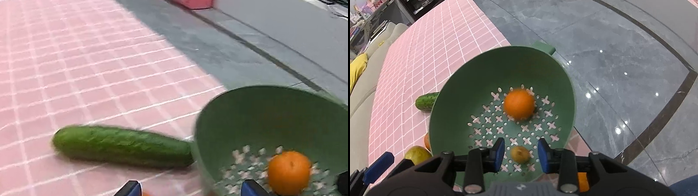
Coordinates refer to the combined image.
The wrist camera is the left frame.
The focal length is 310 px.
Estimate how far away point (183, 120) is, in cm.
40.5
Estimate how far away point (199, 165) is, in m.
0.226
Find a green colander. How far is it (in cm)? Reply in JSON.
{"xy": [255, 114], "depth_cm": 34.8}
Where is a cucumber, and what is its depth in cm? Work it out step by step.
Position in the image: (123, 146)
Opposite edges: (120, 165), (125, 127)
Span in pixels = sqrt((125 - 120)^2 + (165 - 127)^2) = 38 px
Real span: about 4.1 cm
Distance = focal length * real span / span in pixels = 310 * 4.1 / 38 = 33.4 cm
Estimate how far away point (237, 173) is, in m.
0.334
